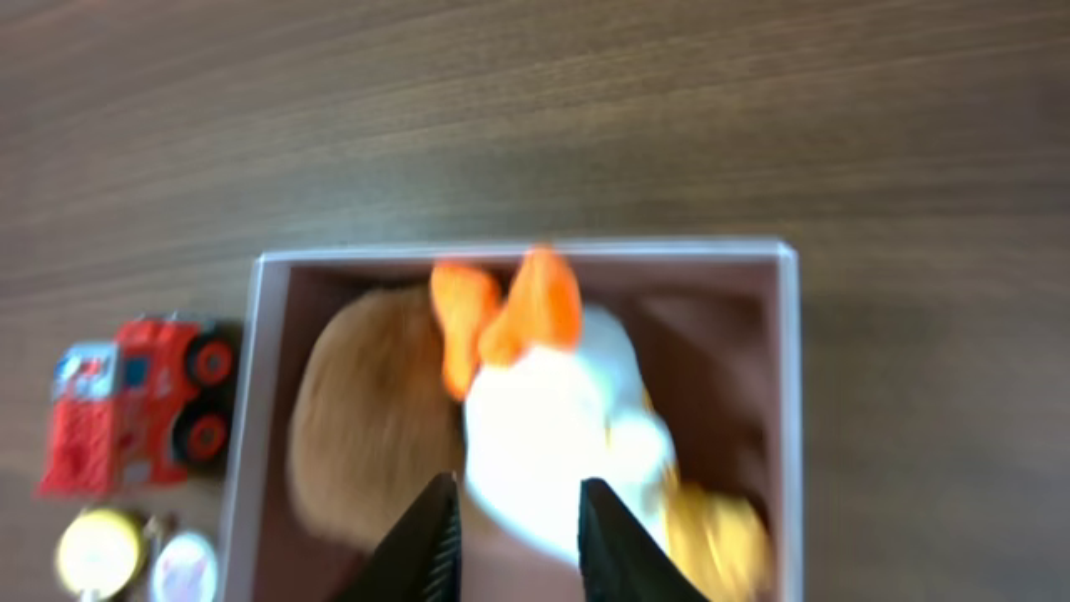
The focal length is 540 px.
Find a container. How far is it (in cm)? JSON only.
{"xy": [699, 295], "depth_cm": 24.3}
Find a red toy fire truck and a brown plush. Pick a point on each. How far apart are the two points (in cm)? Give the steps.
Red toy fire truck: pixel (139, 385), depth ≈ 28.0 cm
Brown plush: pixel (377, 440), depth ≈ 19.4 cm
Offset in the image plane ≈ 14.9 cm
Depth offset = 28.0 − 19.4 = 8.6 cm
Distance = √(offset in the image plane² + depth offset²) = √(14.9² + 8.6²) = 17.2 cm
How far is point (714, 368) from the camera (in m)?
0.237
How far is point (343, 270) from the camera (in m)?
0.221
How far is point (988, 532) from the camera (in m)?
0.197
